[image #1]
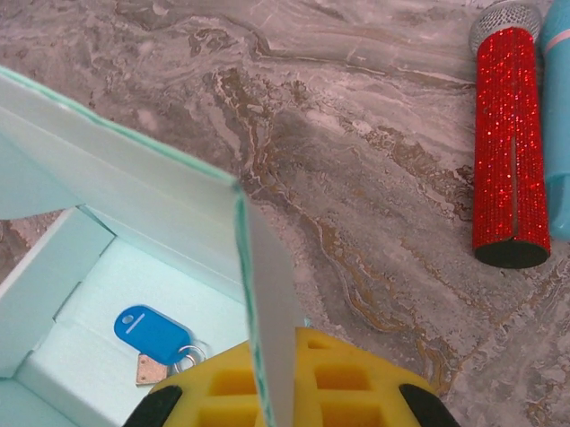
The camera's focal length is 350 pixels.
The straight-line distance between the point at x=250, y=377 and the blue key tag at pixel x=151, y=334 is 5.9 inches.
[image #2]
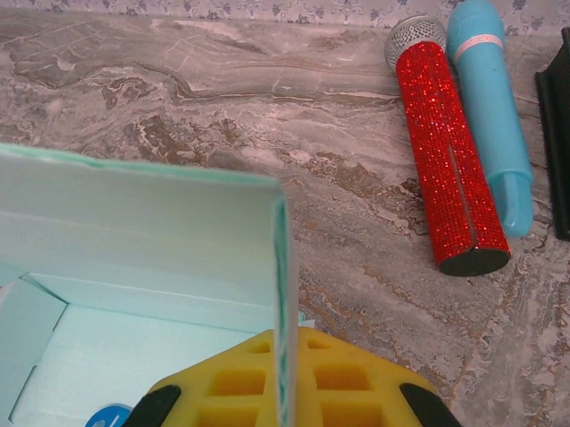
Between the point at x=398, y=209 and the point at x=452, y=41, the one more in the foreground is the point at x=398, y=209.
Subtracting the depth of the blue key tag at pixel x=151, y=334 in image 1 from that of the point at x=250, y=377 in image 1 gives -5.1 inches.
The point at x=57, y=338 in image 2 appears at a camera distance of 7.5 inches.
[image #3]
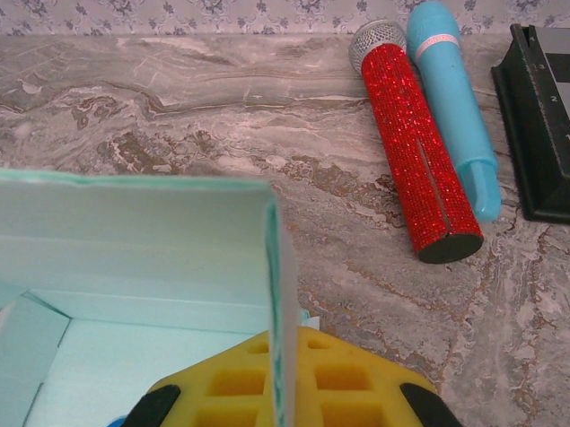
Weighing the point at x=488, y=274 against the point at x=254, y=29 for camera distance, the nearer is the point at x=488, y=274.
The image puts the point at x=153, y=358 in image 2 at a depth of 7.2 inches.
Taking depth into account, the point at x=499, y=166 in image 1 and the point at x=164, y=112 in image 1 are 10.6 inches apart.
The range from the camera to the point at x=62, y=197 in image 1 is 7.2 inches.
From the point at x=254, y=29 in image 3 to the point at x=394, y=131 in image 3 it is 10.9 inches.
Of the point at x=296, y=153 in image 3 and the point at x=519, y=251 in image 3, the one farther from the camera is the point at x=296, y=153 in image 3.
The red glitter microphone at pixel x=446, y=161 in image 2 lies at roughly 8.5 inches from the camera.
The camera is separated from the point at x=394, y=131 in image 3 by 9.7 inches.
